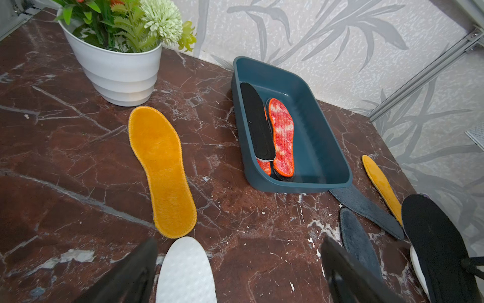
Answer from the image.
Prompt: Looking at the image, does the black insole at x=261, y=135 sit to the right of the end effector? Reply YES or NO.
Response: YES.

Prompt: sideways move needed to align with the flower pot at x=121, y=75? (in centimeters) Number only. Count right as positive.
Response: -18.2

Prompt: Approach-axis distance from fingertips to the black insole at x=261, y=135, please. (in centimeters) Number only.
Response: 29.1

Prompt: I'm the arm. In my wrist camera, how far is the flower pot at x=121, y=75 above or below where I'm pointing? (in centimeters) Number only. Count down as positive.
Response: -6.7

Prompt: If the gripper moves 10 cm in the direction it points, is it still short of the flower pot at x=121, y=75, or not? Reply YES or NO.
Response: YES.

